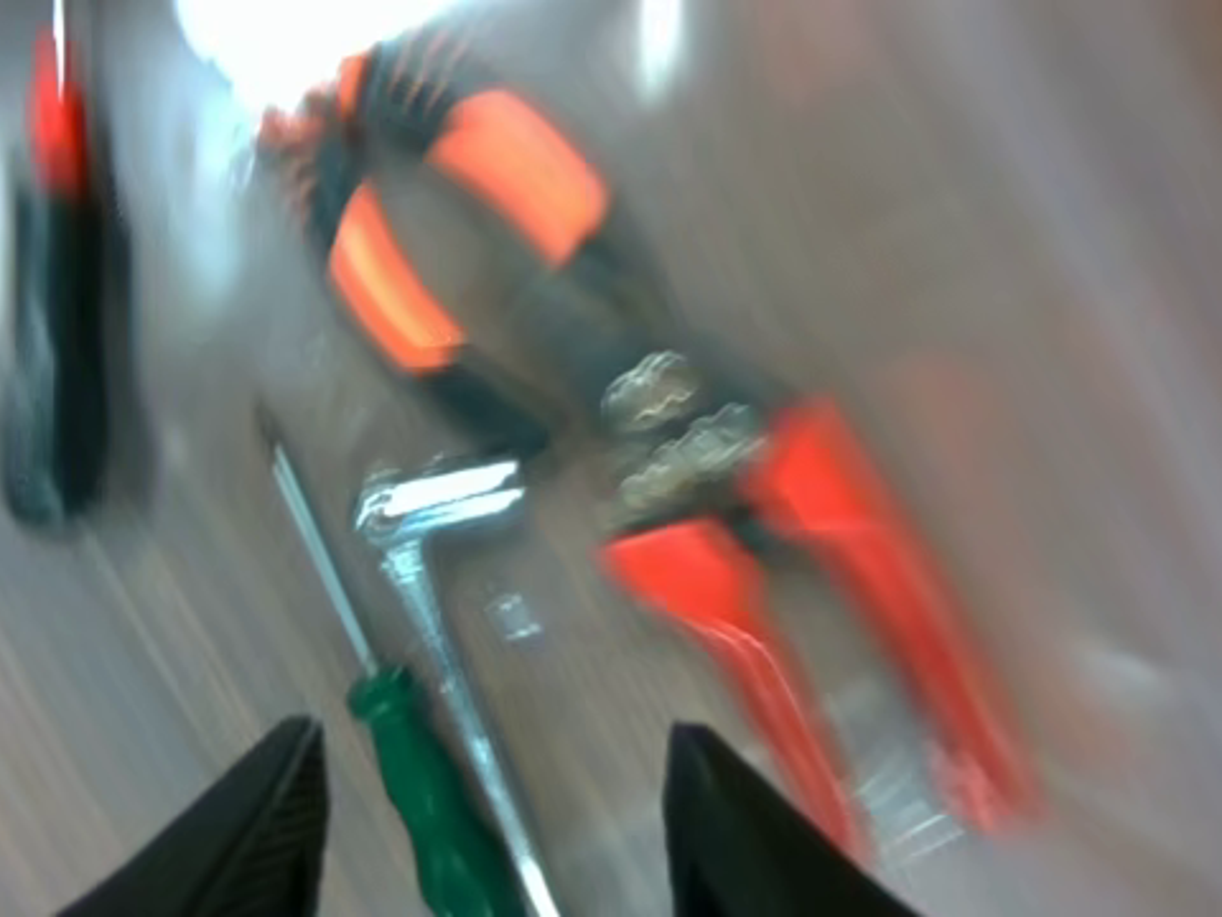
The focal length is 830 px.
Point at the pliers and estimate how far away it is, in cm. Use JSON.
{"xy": [744, 469], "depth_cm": 15.9}
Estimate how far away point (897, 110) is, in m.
0.174
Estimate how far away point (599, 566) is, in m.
0.185
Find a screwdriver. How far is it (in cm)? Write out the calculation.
Location: (54, 424)
Endpoints: (50, 526), (71, 55)
Size in the image = sqrt((71 - 50)^2 + (526 - 55)^2) = 471 px
Physical size ≈ 10.5 cm
Distance from the camera = focal length * physical size / size in the image = 830 * 10.5 / 471 = 18.5 cm
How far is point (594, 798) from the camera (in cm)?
18.9
